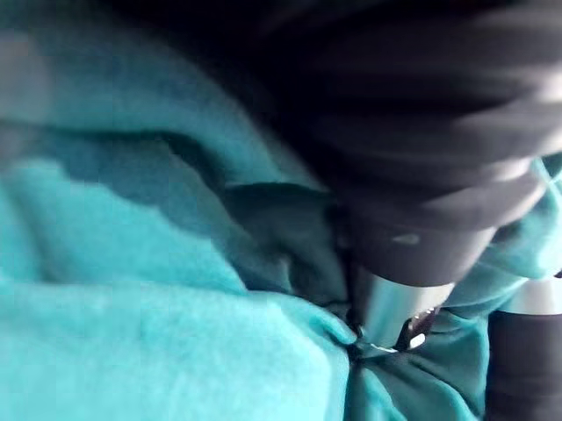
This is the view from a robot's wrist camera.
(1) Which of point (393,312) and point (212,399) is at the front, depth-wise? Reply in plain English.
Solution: Of point (393,312) and point (212,399), nearest the camera position is point (212,399).
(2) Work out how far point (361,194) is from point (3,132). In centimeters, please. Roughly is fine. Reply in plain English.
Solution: The vector from point (361,194) to point (3,132) has a length of 10 centimetres.
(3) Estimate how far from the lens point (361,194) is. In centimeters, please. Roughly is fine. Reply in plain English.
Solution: Point (361,194) sits 7 centimetres from the camera.
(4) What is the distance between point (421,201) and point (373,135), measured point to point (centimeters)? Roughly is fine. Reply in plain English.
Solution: The distance from point (421,201) to point (373,135) is 2 centimetres.
